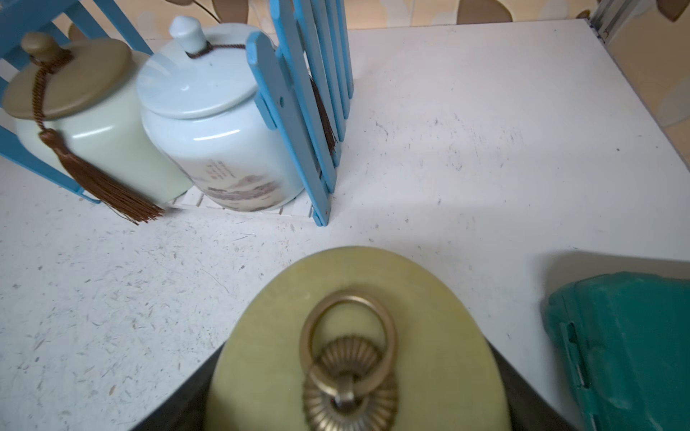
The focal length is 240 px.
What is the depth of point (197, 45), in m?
0.157
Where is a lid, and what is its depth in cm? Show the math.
Location: (185, 87)
Edge pixels: (193, 118), (204, 29)
Apparent span = √((204 - 193)² + (118 - 29)²) = 90 px
Physical span ≈ 5.9 cm
Depth = focal length · physical span / apparent span = 240 · 5.9 / 90 = 15.7 cm
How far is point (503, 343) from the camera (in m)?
0.196
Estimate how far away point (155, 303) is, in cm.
23.2
